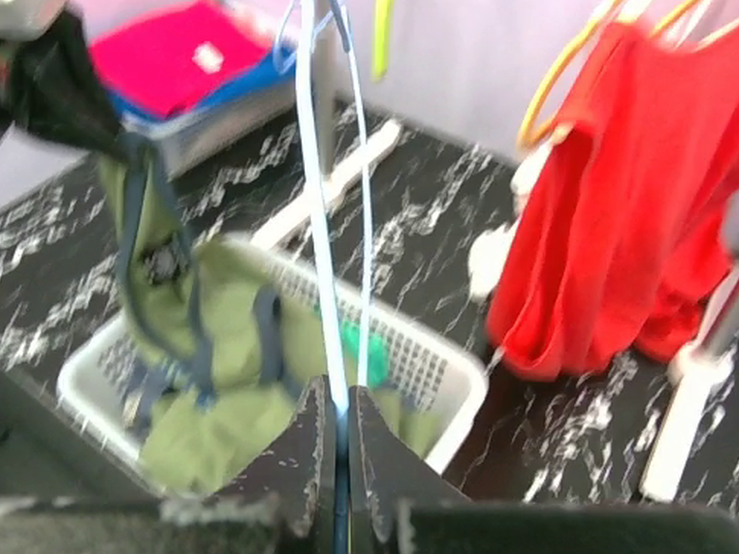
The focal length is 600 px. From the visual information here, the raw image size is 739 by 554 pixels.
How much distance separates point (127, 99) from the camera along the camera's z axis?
2.894 feet

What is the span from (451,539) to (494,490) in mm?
610

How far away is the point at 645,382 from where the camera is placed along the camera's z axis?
68.6cm

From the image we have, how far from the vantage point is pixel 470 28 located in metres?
0.869

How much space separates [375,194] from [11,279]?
0.519 m

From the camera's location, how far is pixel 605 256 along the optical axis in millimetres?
498

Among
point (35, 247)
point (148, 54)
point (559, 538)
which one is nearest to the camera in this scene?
point (559, 538)

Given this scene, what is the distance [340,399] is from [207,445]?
0.373 m

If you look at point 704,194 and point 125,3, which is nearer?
point 704,194

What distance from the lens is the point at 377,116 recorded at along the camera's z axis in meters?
1.045

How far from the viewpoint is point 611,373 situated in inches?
27.35

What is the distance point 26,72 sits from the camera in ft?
1.155

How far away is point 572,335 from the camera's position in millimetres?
574

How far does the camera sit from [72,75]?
389 millimetres

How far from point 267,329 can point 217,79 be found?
1.829 feet

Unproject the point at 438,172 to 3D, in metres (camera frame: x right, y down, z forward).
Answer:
(0.106, -0.161, 0.945)

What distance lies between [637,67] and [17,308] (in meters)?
0.735

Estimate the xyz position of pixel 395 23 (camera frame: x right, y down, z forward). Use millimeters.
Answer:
(39, -387, 936)

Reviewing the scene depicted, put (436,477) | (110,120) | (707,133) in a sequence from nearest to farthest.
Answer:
(436,477) < (110,120) < (707,133)

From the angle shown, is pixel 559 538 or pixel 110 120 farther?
pixel 110 120

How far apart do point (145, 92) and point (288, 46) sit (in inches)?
9.93

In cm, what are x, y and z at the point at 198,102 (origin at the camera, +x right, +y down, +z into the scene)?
(-24.6, -25.0, 86.6)

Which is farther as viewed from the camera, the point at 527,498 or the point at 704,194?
the point at 704,194
